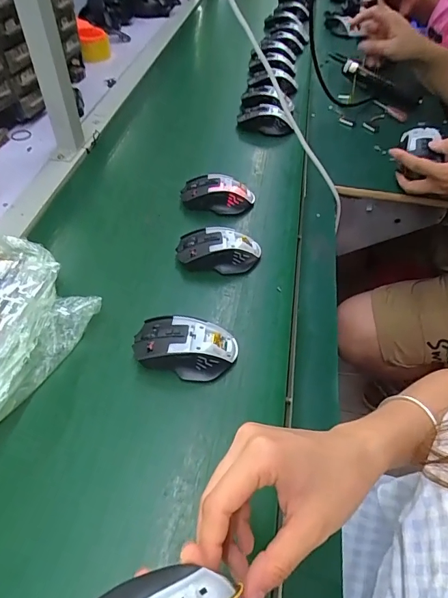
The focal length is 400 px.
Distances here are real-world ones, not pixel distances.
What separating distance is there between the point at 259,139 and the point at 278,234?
0.31m

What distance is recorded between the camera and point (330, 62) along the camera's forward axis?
3.304 ft

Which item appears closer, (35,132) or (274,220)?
(274,220)

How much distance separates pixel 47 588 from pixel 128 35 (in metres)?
1.29

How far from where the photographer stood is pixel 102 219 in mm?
904

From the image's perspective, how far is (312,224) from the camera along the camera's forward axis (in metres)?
0.64

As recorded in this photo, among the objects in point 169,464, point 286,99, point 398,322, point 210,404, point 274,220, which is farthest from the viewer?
point 286,99

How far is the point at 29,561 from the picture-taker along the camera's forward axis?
0.35 metres

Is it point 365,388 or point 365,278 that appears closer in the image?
point 365,278

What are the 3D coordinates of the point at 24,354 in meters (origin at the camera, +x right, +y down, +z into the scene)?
(-0.203, 0.057, 0.413)

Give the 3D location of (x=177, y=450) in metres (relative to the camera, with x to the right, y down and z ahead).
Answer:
(-0.047, 0.152, 0.406)

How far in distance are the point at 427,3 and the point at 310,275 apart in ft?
3.12

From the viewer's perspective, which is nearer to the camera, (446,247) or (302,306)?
(302,306)

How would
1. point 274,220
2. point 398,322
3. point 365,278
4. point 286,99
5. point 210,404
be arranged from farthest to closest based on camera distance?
point 365,278 > point 286,99 > point 398,322 > point 274,220 > point 210,404

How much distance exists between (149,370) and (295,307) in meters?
0.21

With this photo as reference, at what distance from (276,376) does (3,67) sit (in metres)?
0.71

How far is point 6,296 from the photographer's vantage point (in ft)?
1.50

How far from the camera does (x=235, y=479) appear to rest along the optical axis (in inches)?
8.75

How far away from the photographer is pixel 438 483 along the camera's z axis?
25.7 centimetres

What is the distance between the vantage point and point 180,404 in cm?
44.1

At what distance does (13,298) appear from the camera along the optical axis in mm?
452

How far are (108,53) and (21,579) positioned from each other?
117.6 centimetres

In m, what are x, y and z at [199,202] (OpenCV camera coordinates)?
(-0.040, -0.153, 0.644)
